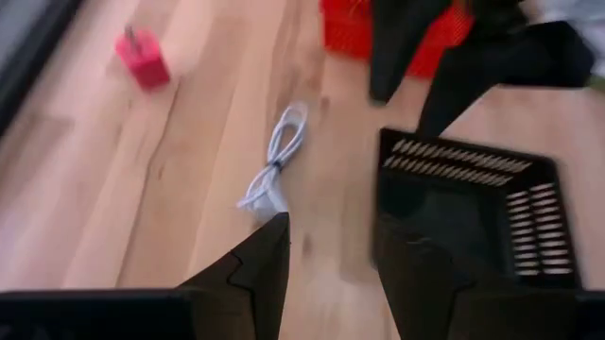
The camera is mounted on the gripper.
Along the viewing direction, how far away is the small red block at (x=139, y=52)?
Approx. 272 mm
the small red block at (x=139, y=52) how wide
Approx. 32 mm
